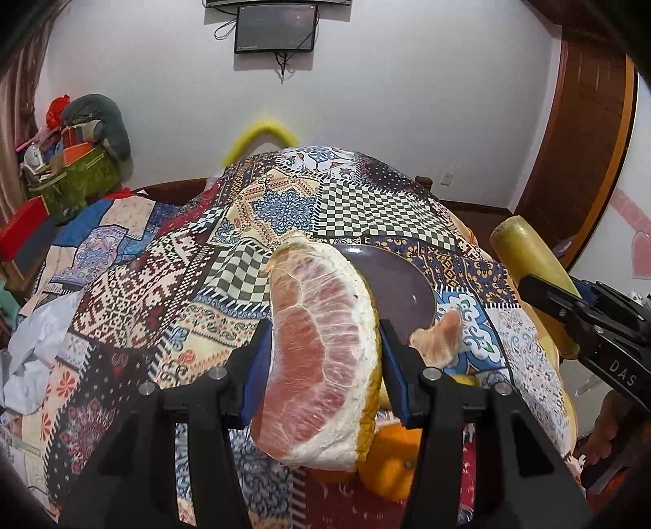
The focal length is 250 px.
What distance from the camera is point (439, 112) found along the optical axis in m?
1.242

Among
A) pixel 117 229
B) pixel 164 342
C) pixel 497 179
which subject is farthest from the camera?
pixel 497 179

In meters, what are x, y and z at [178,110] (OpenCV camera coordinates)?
(-0.812, -0.839, 1.011)

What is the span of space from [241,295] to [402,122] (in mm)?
1446

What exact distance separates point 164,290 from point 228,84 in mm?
1257

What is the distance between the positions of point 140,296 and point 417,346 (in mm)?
318

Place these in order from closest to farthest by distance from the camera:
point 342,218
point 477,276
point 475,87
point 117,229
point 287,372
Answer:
1. point 287,372
2. point 477,276
3. point 342,218
4. point 117,229
5. point 475,87

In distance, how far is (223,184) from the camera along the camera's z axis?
21.57 inches

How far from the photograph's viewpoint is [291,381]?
3.63 inches

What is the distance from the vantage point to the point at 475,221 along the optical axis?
1.718 m

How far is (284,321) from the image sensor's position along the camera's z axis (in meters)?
0.111

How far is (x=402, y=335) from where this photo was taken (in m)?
0.246

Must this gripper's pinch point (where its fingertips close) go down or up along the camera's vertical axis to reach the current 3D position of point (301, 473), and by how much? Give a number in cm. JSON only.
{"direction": "down", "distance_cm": 12.9}

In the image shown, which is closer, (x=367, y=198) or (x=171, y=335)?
(x=171, y=335)

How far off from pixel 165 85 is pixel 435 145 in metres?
1.684

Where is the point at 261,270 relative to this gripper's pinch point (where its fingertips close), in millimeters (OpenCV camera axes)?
(-86, -24, 194)

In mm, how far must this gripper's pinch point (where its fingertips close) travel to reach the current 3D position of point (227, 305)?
171

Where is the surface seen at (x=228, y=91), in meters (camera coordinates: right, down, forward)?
(-0.516, -0.900, 1.022)

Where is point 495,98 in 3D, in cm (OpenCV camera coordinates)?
(117.2, -113.4, 114.6)

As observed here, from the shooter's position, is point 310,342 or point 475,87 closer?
point 310,342

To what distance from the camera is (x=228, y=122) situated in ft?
3.742

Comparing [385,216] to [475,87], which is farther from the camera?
[475,87]

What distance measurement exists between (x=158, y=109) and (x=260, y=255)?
1.345 m

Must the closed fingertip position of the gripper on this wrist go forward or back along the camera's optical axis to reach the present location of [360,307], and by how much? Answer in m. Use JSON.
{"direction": "back", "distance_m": 0.026}

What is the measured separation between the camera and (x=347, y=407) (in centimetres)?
8.2

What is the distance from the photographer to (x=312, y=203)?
46.5cm

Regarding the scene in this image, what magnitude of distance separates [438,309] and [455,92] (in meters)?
1.560
